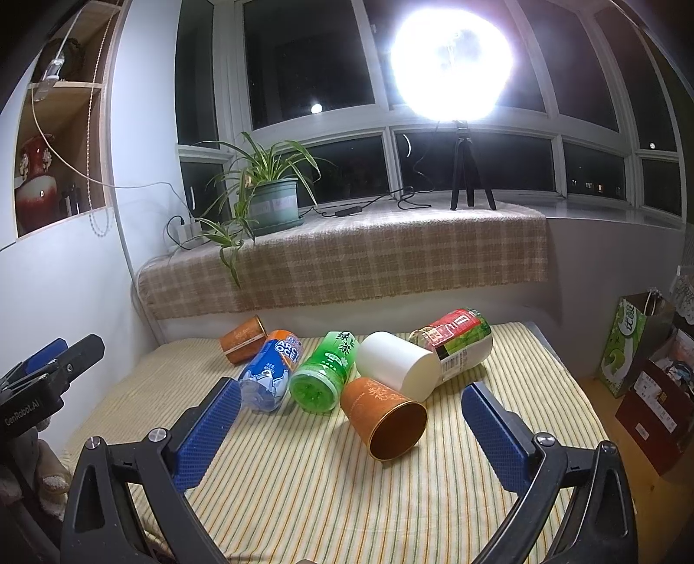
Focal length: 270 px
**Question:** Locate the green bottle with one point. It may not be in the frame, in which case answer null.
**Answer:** (x=325, y=373)

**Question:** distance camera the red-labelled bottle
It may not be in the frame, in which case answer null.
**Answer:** Looks like 31.7 cm.

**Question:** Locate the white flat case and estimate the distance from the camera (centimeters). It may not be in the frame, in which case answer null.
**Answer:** null

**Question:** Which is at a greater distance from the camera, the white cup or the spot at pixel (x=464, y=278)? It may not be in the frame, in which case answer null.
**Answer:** The spot at pixel (x=464, y=278) lies farther out.

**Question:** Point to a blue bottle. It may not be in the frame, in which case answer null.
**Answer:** (x=271, y=371)

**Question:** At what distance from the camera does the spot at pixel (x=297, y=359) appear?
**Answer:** It's roughly 41.2 cm from the lens.

